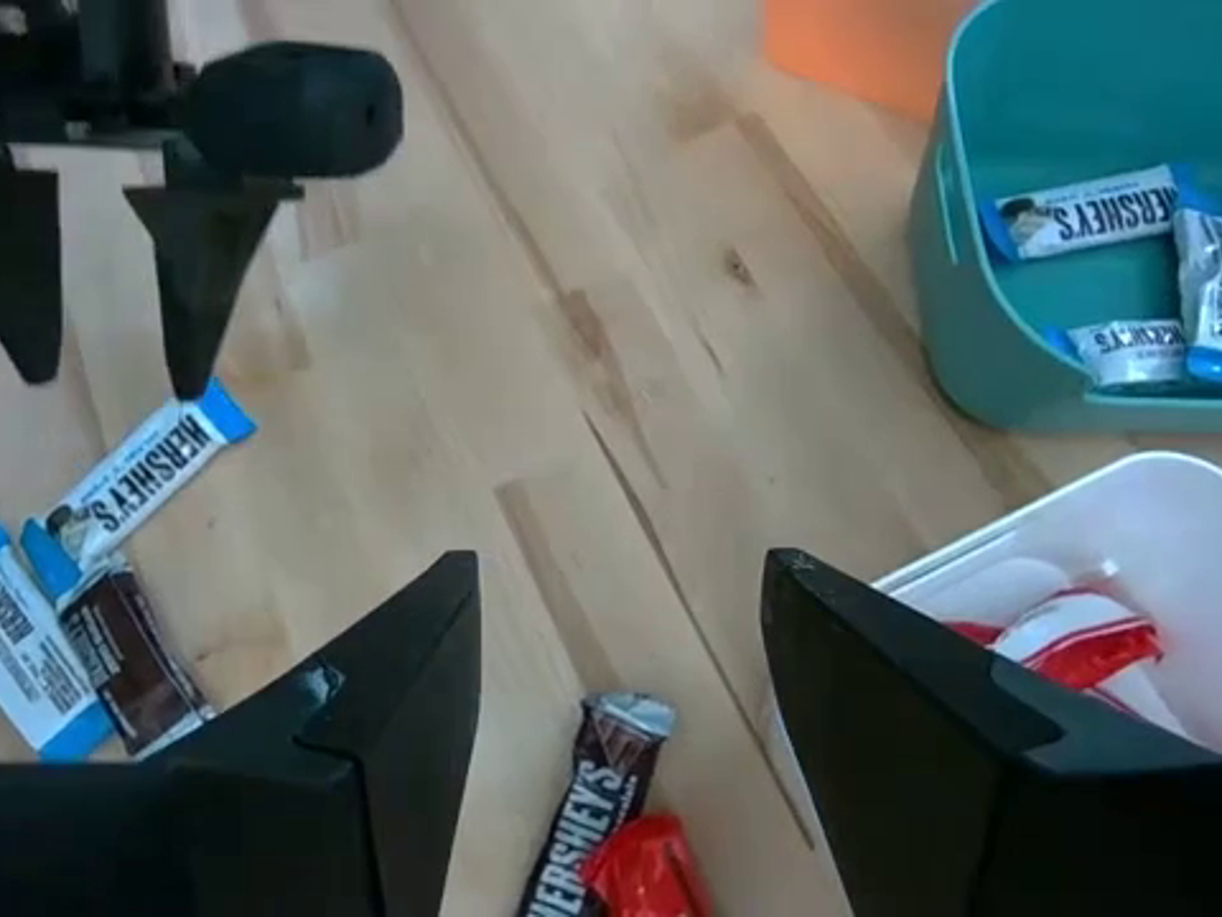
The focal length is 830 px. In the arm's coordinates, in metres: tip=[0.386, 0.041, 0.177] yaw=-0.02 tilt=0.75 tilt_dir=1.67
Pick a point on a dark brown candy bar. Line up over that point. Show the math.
Dark brown candy bar: at (625, 734)
Going straight down, the gripper lands at: (656, 710)
Error right in the picture ≈ -0.011 m
Error up in the picture ≈ -0.008 m
Picture right, in the arm's axes = (cos(yaw), sin(yaw)) = (cos(-0.02), sin(-0.02)) = (1.000, -0.020)
Picture up, in the arm's axes = (-sin(yaw), cos(yaw)) = (0.020, 1.000)
Move = error right × picture right + error up × picture up = -0.011 × (1.000, -0.020) + (-0.008) × (0.020, 1.000) = (-0.011, -0.008) m
Goal = tip + move = (0.386, 0.041) + (-0.011, -0.008) = (0.375, 0.033) m
Distance to move = √((-0.011)² + (-0.008)²) = 0.014 m
Already lined up (within 0.02 m)? 0.014 < 0.02, so yes
